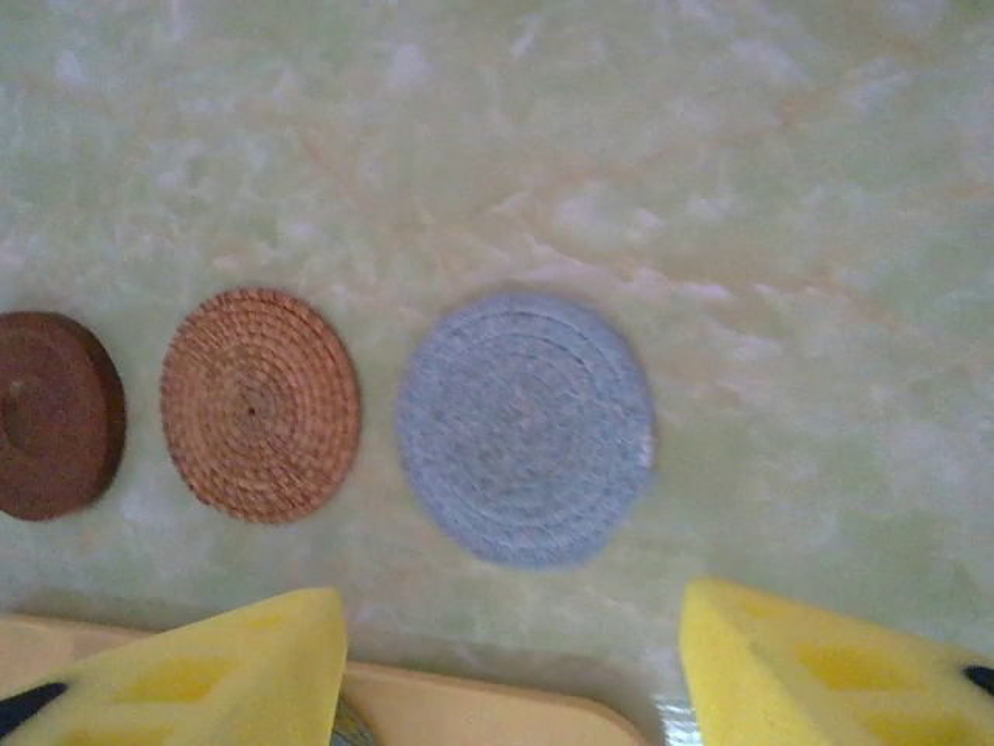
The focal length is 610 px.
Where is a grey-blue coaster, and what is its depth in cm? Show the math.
Pixel: (525, 403)
Opposite edges: (524, 292), (524, 566)
Apparent size = 566 − 292 = 274 px
Real size ≈ 10.9 cm
Depth = focal length × real size ÷ apparent size = 610 × 10.9 ÷ 274 = 24.3 cm
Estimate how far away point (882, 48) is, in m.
0.20
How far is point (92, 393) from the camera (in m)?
0.29
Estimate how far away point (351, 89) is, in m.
0.25
